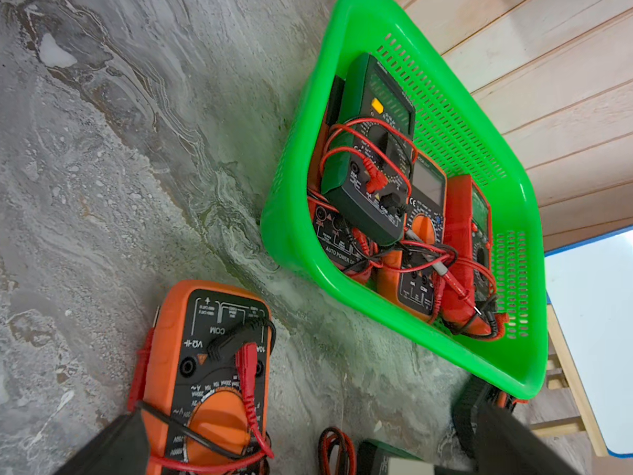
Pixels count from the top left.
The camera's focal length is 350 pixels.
(1) With 5 centimetres more along my pointing direction, would I still be short of the basket at column 294, row 240?
a. No
b. Yes
Solution: b
(2) By how much, and which way, is the basket at column 294, row 240 off to the side of the gripper?
Solution: left 1.0 centimetres
